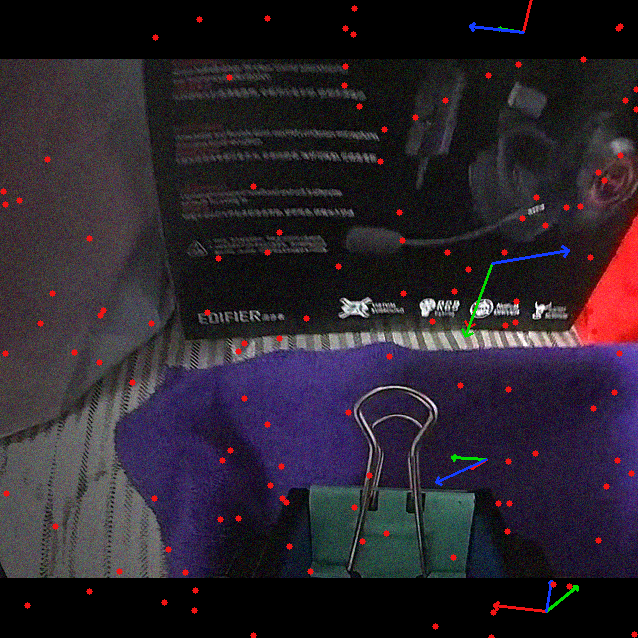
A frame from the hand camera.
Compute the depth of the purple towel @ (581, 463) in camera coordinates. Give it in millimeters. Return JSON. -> {"value_mm": 163}
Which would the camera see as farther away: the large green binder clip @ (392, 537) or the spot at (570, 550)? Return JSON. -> {"value": "spot at (570, 550)"}
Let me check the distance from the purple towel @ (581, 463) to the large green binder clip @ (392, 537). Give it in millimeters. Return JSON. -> {"value_mm": 117}
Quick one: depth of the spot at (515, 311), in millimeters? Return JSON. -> {"value_mm": 213}
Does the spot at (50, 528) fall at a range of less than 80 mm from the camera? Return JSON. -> {"value": false}
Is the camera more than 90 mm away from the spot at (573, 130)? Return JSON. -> {"value": true}
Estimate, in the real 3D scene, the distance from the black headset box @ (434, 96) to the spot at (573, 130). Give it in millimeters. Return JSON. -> {"value_mm": 58}
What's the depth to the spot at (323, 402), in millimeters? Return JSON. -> {"value_mm": 157}
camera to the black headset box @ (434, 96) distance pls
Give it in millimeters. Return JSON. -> {"value_mm": 136}
